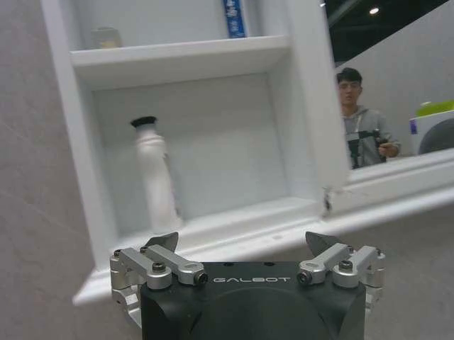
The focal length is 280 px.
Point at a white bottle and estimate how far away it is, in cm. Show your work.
Position in the image: (152, 152)
Edges: (143, 177), (168, 171)
Apparent size = √((168 − 143)² + (177 − 171)²) = 26 px
True size ≈ 3.0 cm
Distance = focal length × true size / apparent size = 280 × 3.0 / 26 = 32.3 cm
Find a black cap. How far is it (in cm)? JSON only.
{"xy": [150, 120], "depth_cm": 34.6}
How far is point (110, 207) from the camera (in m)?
0.36
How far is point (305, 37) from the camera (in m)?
0.34
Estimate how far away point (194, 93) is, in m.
0.42
